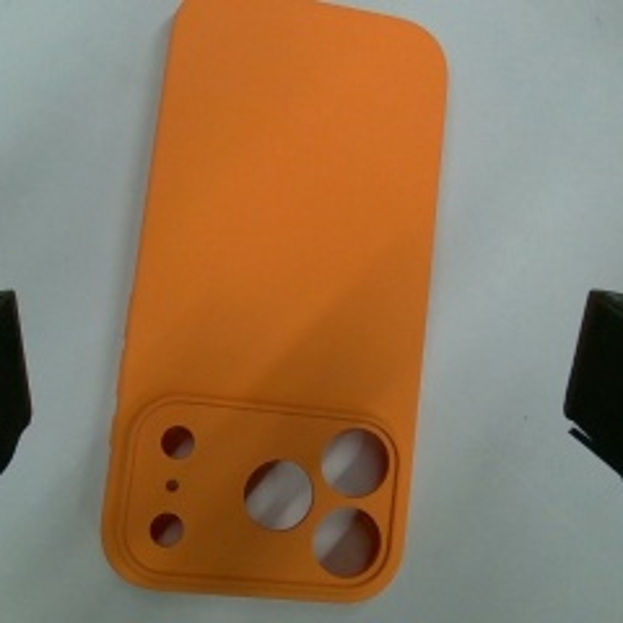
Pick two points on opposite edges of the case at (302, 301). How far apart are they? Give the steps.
Physical size ≈ 7.5 cm
Endpoints: (133, 284), (428, 314)
Apparent size = √((428 − 133)² + (314 − 284)²) = 297 px
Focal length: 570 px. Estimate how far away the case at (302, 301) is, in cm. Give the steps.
Depth = focal length × physical size ÷ apparent size = 570 × 7.5 ÷ 297 = 14.4 cm
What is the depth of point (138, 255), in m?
0.138
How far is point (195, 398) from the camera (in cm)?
13.5
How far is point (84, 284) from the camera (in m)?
0.146
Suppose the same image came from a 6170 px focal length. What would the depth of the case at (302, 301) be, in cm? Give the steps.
Depth = focal length × physical size ÷ apparent size = 6170 × 7.5 ÷ 297 = 155.8 cm
